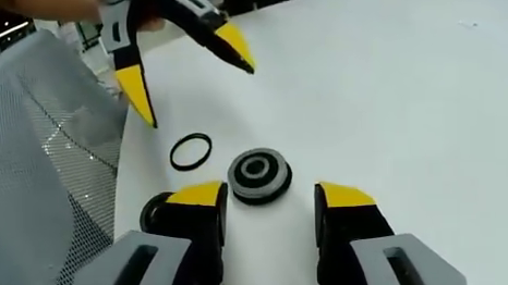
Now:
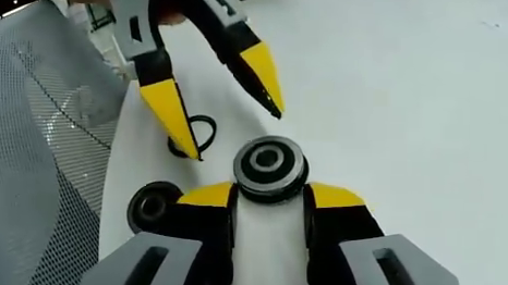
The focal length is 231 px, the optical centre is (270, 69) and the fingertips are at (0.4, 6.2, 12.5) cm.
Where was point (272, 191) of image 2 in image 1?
[260, 194]
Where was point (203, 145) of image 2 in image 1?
[200, 160]
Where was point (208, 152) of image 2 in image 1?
[205, 165]
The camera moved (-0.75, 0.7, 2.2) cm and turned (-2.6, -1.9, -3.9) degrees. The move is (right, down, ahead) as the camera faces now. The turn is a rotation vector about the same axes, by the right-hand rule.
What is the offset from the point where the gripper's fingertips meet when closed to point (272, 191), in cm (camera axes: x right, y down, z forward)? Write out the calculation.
Match in image 1: (260, 194)
Lens distortion: too large to triangulate
Depth by eye ≈ 10.9 cm
Right of the camera ≈ 0.1 cm
Down from the camera ≈ 6.4 cm
Offset = (right, down, depth) - fingertips = (0.1, 6.4, 10.9) - (0.4, 6.2, 12.5) = (-0.3, 0.2, -1.6) cm
Is that point where the fingertips would close? yes
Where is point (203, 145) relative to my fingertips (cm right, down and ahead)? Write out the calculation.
Match in image 1: (200, 160)
Lens distortion: too large to triangulate
Depth by eye ≈ 16.4 cm
Right of the camera ≈ -5.1 cm
Down from the camera ≈ 5.8 cm
Offset = (right, down, depth) - fingertips = (-5.1, 5.8, 16.4) - (0.4, 6.2, 12.5) = (-5.5, -0.4, 3.9) cm
Is that point where the fingertips would close? no
